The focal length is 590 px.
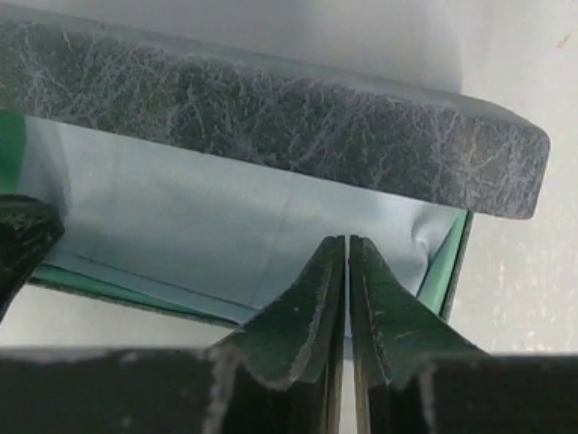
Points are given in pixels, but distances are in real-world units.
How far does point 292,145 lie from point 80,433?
7.7 cm

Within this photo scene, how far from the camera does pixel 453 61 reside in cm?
17.8

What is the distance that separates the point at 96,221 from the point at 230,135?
0.11 metres

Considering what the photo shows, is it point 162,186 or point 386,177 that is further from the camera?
point 162,186

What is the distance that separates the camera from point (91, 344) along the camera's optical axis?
0.699ft

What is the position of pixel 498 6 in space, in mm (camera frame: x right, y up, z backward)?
(64, 65, -174)

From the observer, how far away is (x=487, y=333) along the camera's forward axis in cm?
19.2

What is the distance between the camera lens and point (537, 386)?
0.03 m

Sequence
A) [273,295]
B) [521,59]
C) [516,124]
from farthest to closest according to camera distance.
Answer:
1. [273,295]
2. [521,59]
3. [516,124]

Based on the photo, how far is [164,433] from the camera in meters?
0.03

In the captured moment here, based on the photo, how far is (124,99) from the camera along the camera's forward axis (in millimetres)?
109

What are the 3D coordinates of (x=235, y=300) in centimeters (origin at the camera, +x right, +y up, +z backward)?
(-1.7, -2.7, -19.6)

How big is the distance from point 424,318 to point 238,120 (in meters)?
0.05

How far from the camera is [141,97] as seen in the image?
109 millimetres

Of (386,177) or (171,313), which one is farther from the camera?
(171,313)

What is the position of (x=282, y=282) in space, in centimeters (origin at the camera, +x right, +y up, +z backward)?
(-0.2, -2.1, -19.5)

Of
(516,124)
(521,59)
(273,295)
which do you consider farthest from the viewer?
(273,295)

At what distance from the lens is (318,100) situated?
104 mm

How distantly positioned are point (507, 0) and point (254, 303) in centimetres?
12.5

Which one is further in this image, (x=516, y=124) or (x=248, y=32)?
(x=248, y=32)

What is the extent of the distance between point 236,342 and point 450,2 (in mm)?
136

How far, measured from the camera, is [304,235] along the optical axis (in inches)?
7.57

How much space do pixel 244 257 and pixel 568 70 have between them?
0.389 ft
